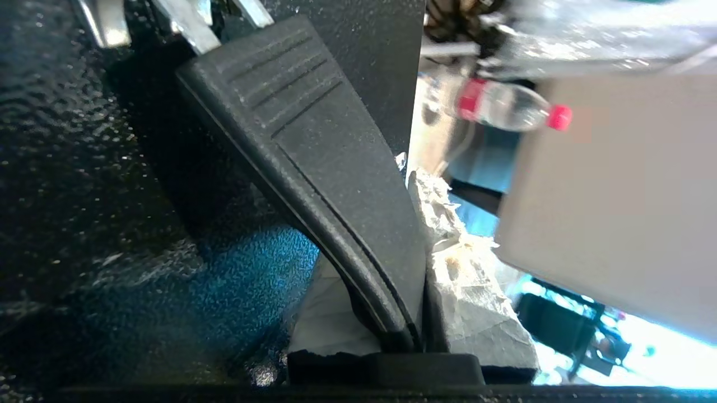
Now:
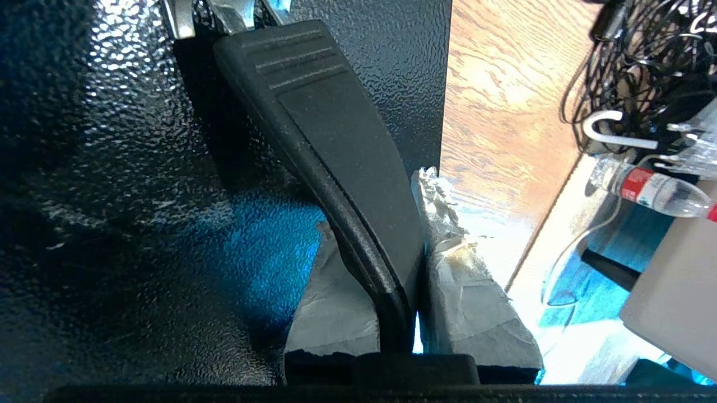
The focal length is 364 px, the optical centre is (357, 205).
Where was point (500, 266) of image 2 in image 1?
hidden
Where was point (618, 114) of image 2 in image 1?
[425, 15]
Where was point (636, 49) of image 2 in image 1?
out of view
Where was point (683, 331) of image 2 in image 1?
[549, 252]
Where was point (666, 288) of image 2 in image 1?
[527, 210]
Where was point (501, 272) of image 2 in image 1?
hidden
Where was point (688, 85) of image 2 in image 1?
out of view
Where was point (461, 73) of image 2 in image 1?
out of view
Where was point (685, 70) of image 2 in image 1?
out of view
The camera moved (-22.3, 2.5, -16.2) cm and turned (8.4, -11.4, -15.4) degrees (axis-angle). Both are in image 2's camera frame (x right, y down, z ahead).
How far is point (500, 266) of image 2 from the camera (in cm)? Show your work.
In image 1: hidden, so can't triangulate
Depth by eye ≈ 71.5 cm
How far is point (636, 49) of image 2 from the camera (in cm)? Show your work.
In image 1: out of view, so can't triangulate
Depth by eye ≈ 61.5 cm
